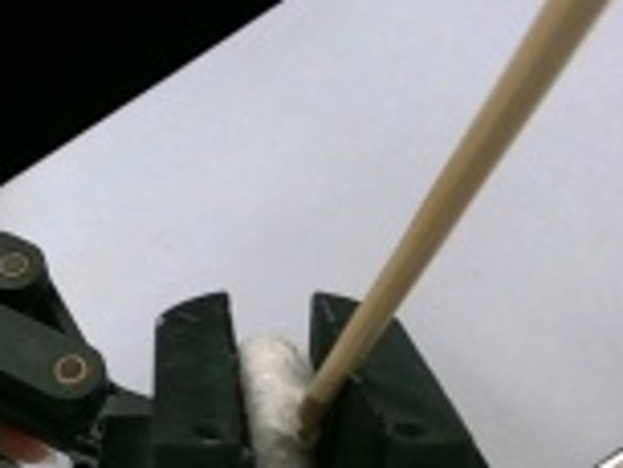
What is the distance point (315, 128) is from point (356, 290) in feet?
0.340

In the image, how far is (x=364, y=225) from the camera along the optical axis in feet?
0.940

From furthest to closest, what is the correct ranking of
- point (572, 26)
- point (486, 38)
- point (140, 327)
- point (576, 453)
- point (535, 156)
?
1. point (486, 38)
2. point (140, 327)
3. point (535, 156)
4. point (576, 453)
5. point (572, 26)

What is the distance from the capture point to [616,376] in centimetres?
20.4

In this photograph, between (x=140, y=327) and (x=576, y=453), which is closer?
(x=576, y=453)

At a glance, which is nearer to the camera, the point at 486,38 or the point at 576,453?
the point at 576,453

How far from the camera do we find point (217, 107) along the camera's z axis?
40.1 cm

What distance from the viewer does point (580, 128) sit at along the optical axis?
0.277m

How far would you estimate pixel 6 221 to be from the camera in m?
0.413

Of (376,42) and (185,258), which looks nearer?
(185,258)

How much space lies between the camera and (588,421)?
197 mm

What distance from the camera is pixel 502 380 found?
8.47 inches

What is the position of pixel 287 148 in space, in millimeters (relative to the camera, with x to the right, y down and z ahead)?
(-11, -32, 345)

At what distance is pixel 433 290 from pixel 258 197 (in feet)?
0.328

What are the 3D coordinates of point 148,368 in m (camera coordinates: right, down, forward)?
(-0.052, 0.043, 0.277)

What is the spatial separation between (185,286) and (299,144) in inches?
3.03

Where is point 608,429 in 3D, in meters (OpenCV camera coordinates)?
(0.062, 0.042, 0.194)

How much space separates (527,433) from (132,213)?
8.16 inches

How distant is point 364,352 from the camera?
0.085m

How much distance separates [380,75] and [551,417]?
18.8 cm

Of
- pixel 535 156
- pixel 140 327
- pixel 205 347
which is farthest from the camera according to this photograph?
pixel 140 327

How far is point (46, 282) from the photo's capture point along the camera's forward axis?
5.39 inches

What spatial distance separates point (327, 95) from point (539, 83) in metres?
0.310
